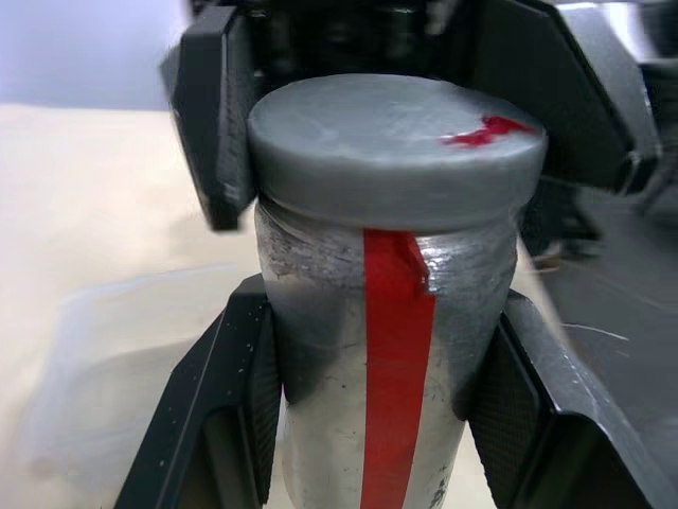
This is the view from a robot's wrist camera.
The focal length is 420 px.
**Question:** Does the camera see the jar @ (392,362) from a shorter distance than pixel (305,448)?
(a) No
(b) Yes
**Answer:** (b)

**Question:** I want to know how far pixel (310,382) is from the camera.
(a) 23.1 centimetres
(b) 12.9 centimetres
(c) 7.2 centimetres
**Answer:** (c)

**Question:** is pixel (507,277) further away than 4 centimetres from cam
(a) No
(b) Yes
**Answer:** (b)

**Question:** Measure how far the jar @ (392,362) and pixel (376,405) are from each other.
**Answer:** 1.0 centimetres.

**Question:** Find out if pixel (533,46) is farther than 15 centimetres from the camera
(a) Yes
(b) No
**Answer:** (b)

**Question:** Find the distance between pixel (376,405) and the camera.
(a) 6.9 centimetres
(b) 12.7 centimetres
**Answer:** (a)

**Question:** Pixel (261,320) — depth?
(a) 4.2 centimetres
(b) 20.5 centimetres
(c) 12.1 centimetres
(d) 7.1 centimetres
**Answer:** (d)

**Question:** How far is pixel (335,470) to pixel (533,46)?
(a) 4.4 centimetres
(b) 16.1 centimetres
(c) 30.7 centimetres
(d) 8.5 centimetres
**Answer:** (d)

